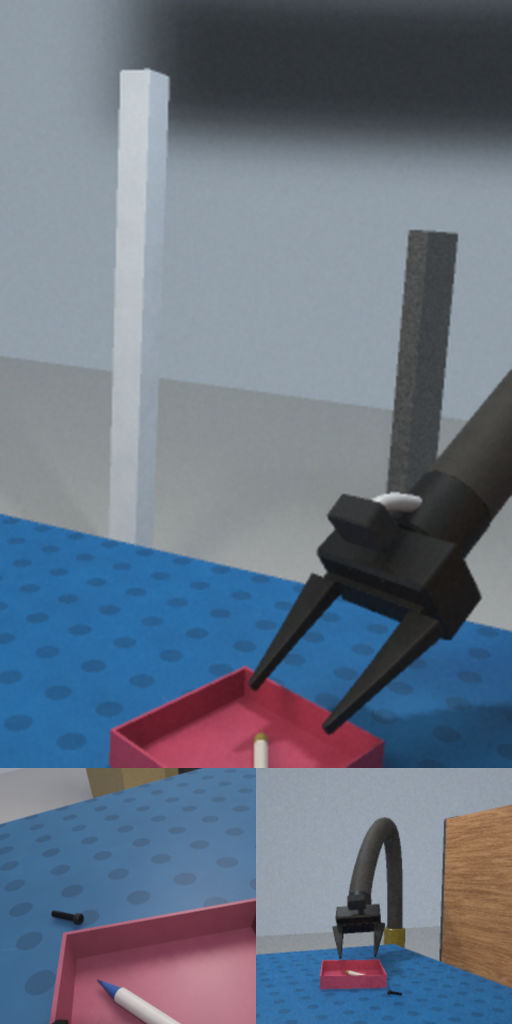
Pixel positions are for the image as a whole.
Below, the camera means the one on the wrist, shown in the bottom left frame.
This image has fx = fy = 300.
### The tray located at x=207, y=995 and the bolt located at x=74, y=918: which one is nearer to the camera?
The tray, by the look of it.

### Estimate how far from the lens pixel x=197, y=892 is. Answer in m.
0.262 m.

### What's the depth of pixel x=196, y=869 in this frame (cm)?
About 29.2 cm from the camera.

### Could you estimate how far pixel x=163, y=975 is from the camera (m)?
It's 0.190 m away.

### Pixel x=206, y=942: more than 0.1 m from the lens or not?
yes

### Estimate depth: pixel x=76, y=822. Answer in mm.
Estimated at 445 mm.

